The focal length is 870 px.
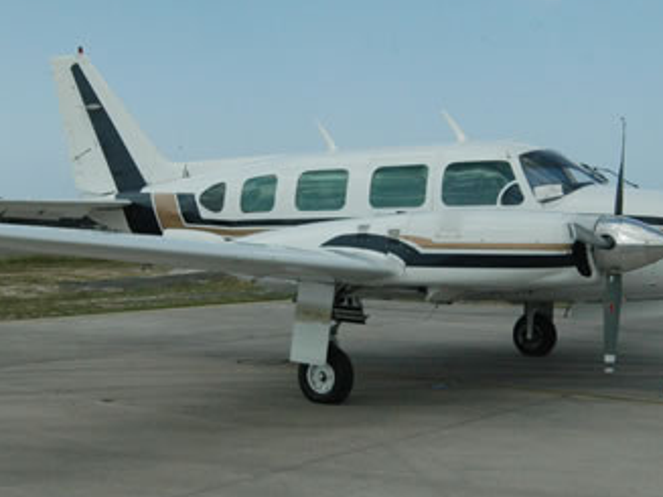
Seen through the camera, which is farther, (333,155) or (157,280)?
(157,280)

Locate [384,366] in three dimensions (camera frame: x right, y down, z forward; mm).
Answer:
(734, 1638, 12024)

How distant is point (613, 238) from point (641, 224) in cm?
41

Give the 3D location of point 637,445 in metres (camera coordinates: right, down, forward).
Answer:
(2.60, 1.67, 7.25)

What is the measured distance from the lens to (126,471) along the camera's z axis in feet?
21.8

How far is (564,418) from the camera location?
8.39 m

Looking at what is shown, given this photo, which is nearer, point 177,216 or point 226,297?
point 177,216

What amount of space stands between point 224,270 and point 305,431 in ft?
5.95

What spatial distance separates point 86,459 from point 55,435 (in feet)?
3.56

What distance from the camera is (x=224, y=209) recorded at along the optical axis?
1189 centimetres

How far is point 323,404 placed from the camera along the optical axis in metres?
9.32

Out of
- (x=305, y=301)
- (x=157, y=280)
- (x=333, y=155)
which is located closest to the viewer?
(x=305, y=301)

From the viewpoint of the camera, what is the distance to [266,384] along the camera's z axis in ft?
35.2

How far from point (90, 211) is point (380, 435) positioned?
7010mm

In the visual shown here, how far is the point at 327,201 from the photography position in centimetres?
1098

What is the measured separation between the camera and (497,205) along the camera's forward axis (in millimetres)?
9570

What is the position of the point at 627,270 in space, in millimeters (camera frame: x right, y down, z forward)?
(2901, 220, 8441)

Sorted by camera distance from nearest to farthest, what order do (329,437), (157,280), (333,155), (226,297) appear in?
(329,437)
(333,155)
(226,297)
(157,280)

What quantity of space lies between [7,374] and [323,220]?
185 inches

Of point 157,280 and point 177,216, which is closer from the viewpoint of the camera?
point 177,216

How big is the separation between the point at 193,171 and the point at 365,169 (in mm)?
3607

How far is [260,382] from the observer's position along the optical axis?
35.7 ft

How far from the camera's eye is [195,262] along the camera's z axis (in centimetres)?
836
